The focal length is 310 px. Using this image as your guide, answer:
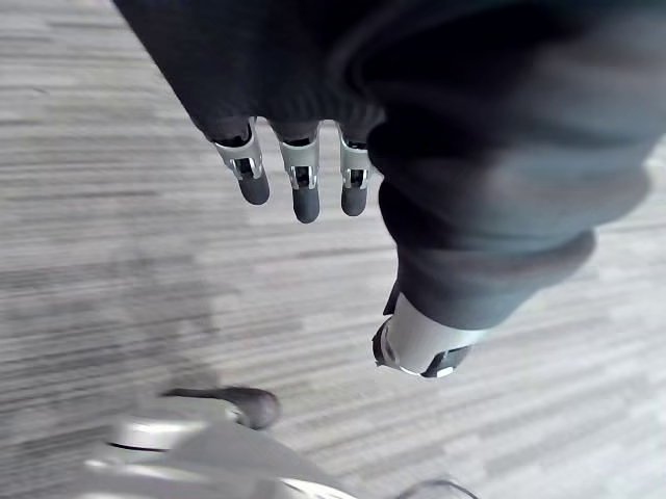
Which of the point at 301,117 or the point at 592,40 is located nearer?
the point at 592,40

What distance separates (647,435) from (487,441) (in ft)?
1.709

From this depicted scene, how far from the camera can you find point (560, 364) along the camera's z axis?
2.378 ft

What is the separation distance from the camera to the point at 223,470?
0.279 m

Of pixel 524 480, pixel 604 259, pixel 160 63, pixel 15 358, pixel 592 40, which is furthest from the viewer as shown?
pixel 604 259

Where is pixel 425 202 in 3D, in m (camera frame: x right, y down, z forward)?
(0.016, -0.012, 0.062)

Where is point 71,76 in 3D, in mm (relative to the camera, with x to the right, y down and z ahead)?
(-450, -306, 501)

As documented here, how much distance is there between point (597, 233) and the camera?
83.0cm

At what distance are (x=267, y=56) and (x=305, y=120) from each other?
0.024 m

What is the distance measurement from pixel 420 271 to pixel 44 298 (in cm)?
59.8

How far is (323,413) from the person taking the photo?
54.3cm

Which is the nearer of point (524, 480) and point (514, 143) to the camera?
point (514, 143)

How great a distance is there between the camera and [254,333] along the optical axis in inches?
20.76

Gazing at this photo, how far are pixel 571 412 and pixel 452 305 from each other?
2.881ft

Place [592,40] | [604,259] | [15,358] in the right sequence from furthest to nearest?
[604,259] → [15,358] → [592,40]

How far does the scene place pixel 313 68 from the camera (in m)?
0.064

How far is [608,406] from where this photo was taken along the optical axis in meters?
0.753

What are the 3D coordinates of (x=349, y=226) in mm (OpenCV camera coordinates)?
(12, -68, 605)

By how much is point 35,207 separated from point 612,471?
4.227 feet

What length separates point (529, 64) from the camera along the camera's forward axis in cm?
4.0

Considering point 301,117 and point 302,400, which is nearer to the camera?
point 301,117

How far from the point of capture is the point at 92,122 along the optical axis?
501 millimetres

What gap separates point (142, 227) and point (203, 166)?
0.143 metres
